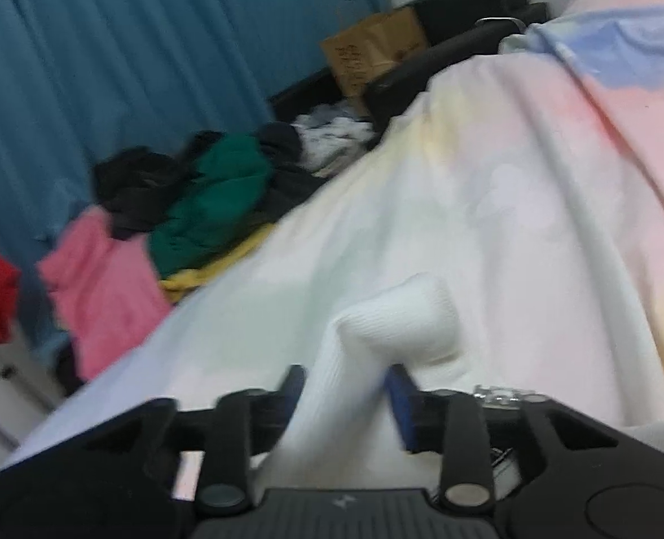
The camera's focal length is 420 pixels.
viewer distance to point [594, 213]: 19.9 cm
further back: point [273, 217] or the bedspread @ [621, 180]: point [273, 217]
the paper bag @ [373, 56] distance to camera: 107.8 cm
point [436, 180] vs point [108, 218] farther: point [108, 218]
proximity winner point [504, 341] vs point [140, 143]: point [504, 341]
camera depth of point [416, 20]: 111.6 cm
